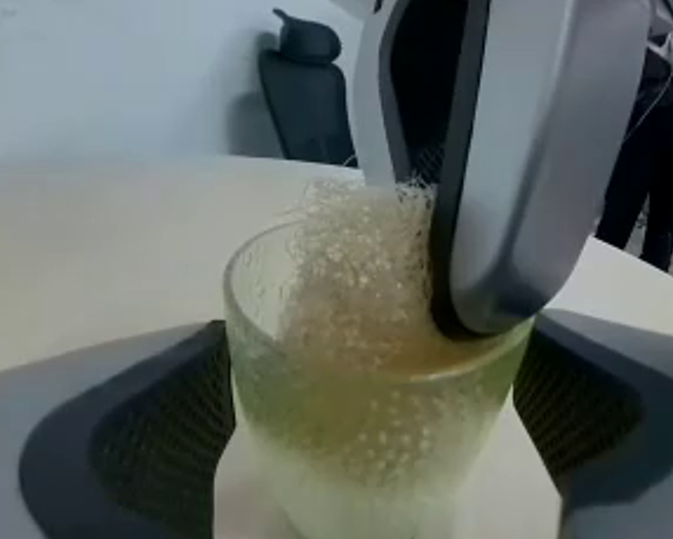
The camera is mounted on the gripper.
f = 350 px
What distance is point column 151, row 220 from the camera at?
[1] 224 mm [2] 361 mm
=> 2
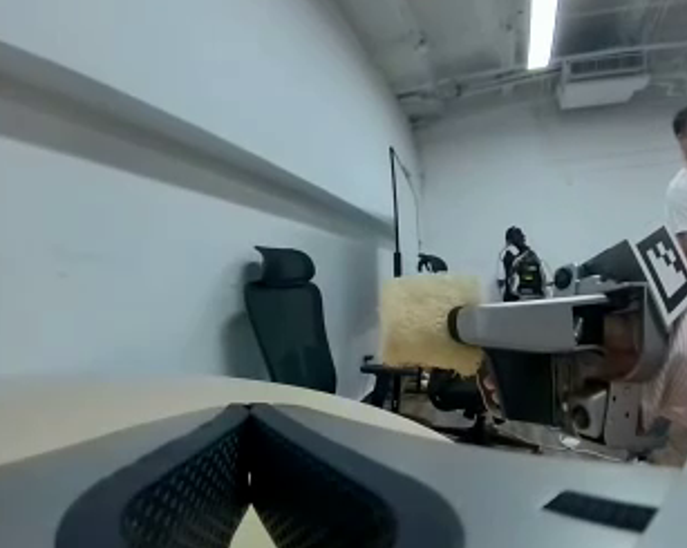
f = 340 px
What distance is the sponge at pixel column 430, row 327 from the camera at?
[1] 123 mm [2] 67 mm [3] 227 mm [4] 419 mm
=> 3
